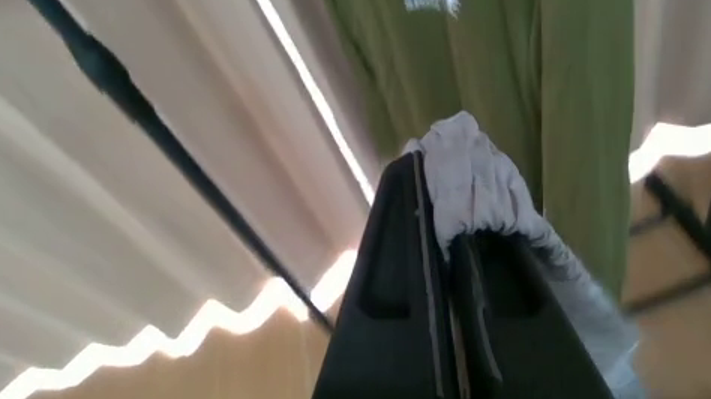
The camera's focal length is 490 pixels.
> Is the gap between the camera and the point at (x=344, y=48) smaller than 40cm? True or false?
False
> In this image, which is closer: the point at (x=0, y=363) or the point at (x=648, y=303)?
The point at (x=648, y=303)
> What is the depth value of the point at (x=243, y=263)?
115cm
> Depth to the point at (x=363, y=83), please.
83cm
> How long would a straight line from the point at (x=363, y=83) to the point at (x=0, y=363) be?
114cm
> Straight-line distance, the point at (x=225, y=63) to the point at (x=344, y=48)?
19cm
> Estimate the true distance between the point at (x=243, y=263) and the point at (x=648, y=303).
88cm
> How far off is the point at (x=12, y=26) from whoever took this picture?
70cm
